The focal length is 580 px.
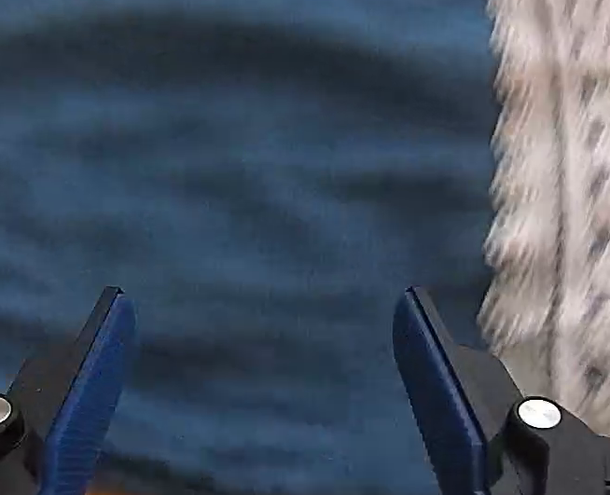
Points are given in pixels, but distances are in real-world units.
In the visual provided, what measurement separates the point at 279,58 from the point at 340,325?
0.095 meters

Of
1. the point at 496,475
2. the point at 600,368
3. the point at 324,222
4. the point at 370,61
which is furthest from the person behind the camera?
the point at 370,61

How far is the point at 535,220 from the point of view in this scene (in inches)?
6.08

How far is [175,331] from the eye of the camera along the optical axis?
0.148m

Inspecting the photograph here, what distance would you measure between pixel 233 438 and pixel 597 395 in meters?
0.088

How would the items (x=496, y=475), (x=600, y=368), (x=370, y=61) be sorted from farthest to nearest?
(x=370, y=61) > (x=600, y=368) > (x=496, y=475)

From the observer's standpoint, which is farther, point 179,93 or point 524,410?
point 179,93

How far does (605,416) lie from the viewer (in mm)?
118

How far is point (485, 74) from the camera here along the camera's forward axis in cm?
17.6

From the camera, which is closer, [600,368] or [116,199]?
[600,368]

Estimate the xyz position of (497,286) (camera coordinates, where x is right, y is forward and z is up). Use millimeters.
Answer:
(51, 147, -11)

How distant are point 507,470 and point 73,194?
14.7 cm

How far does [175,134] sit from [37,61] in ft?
0.245

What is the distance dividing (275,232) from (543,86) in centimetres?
9.9

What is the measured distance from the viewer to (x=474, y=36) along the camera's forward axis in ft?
0.602

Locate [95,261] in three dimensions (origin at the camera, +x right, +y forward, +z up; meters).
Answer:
(-0.060, 0.158, -0.005)

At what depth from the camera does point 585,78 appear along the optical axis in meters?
0.168

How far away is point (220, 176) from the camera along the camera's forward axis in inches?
6.67

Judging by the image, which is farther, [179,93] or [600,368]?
[179,93]

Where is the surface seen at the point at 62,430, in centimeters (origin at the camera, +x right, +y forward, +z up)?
(-3.4, 7.4, -2.7)

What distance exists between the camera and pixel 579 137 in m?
0.161

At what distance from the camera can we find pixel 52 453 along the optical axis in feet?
0.231

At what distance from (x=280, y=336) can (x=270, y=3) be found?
0.126 meters
